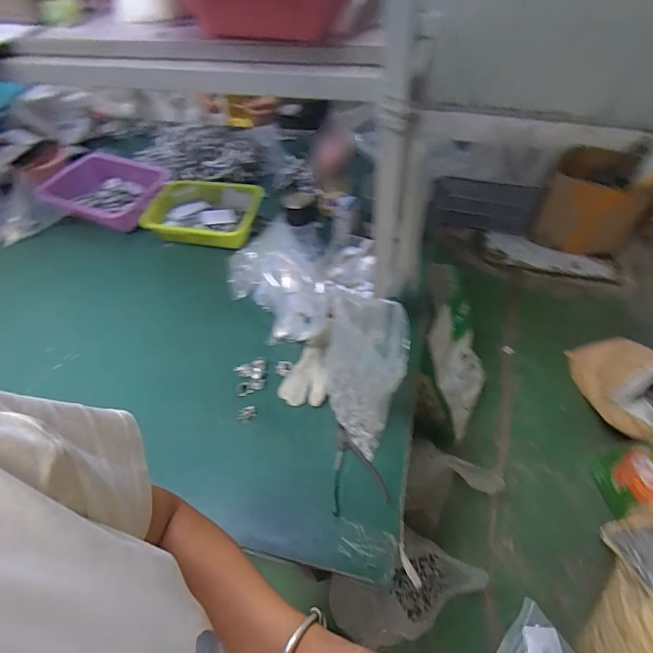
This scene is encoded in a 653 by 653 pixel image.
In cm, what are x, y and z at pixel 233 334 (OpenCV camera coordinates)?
(-19.5, 1.6, 84.5)

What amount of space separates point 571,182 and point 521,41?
64.4cm

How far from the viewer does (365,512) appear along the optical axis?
59.8cm

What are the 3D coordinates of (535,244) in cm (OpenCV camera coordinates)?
(98.4, -38.7, 189.5)

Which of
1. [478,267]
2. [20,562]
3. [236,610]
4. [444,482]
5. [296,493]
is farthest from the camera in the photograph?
[478,267]

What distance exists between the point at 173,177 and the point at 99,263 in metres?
0.310

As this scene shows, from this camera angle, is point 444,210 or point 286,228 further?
point 444,210

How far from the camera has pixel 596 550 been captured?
3.862ft

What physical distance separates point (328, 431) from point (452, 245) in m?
1.204

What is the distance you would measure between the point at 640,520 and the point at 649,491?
4.85 inches

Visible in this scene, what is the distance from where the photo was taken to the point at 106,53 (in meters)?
0.532

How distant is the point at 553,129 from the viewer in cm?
168.0

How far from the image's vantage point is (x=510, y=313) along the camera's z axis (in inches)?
68.04

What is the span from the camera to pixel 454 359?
115.0 centimetres

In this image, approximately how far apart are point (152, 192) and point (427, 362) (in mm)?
873

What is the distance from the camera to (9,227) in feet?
3.364

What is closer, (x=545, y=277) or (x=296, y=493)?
(x=296, y=493)

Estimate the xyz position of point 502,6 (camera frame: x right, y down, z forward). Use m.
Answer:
(0.508, -0.924, 1.159)

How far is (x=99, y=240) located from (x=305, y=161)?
58.6 centimetres

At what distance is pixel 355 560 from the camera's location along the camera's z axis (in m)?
0.565

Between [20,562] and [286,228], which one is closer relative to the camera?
[20,562]

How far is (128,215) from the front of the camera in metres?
1.041

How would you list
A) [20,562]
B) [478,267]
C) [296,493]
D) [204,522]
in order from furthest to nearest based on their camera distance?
[478,267] → [296,493] → [204,522] → [20,562]
